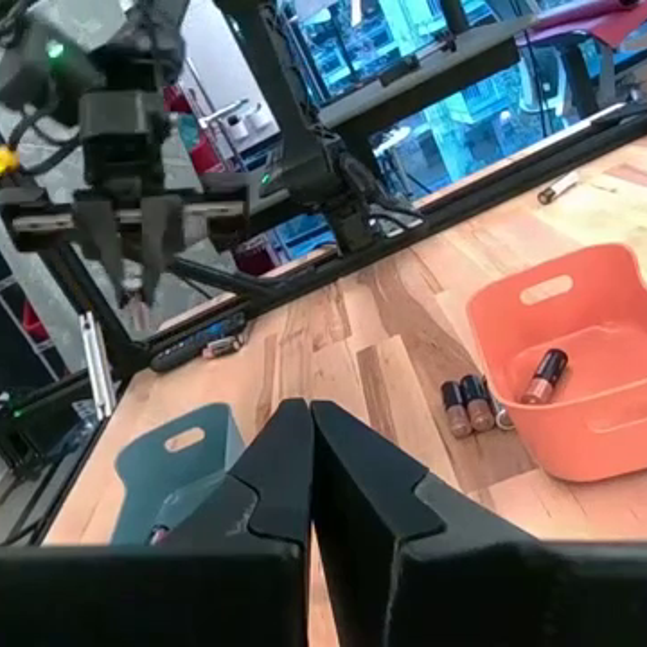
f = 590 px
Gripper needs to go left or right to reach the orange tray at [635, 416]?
right
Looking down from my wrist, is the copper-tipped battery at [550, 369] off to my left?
nope
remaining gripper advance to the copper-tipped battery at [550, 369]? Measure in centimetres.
23.4 cm
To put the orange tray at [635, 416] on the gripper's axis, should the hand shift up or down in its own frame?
down
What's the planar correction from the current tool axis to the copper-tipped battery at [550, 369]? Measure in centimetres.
17.3 cm right; 9.7 cm down
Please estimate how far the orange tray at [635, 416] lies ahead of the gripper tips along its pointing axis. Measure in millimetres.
130 mm
